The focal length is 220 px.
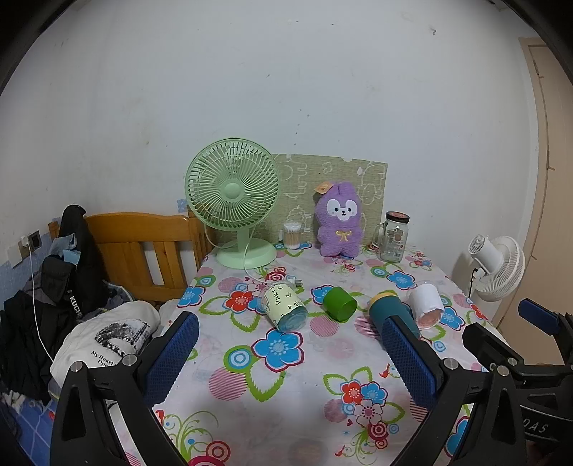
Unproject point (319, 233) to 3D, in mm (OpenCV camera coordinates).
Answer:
(92, -50, 642)

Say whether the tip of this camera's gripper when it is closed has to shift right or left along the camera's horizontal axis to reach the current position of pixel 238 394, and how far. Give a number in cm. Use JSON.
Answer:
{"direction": "left", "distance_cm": 6.8}

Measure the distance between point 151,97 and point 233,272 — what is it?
64.8cm

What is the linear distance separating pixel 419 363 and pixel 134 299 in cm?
101.2

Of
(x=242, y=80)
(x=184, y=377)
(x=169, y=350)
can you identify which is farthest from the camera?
(x=242, y=80)

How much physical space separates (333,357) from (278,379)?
0.094 meters

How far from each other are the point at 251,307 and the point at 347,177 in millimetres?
484

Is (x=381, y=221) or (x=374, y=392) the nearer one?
(x=374, y=392)

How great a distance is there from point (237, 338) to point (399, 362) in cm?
31.7

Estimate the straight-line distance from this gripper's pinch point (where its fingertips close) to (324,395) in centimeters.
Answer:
21.1

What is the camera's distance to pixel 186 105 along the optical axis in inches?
20.63

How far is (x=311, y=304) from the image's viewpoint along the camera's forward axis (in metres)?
0.440

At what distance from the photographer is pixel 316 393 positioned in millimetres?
258

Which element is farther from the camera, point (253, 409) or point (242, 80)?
point (242, 80)

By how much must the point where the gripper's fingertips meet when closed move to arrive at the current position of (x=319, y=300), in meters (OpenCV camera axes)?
(0.066, 0.071, 0.321)

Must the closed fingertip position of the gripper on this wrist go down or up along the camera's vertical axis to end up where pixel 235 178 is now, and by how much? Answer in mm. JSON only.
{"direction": "up", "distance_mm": 184}

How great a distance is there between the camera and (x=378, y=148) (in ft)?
1.994

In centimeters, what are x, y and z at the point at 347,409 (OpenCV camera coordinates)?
(7.9, 21.2, 23.0)

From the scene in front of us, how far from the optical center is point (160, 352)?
71mm

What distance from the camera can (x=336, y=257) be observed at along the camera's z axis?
63.5cm

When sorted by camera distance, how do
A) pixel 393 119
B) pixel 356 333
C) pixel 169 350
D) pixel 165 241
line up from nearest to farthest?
pixel 169 350 < pixel 356 333 < pixel 393 119 < pixel 165 241

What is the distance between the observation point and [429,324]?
363 mm

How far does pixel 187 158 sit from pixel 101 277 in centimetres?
61.7

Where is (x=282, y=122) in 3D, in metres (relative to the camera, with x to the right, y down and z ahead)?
(-0.018, -0.376, 0.573)

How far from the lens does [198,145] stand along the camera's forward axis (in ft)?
1.916

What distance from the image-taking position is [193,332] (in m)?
0.102

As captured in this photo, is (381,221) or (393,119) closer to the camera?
(393,119)
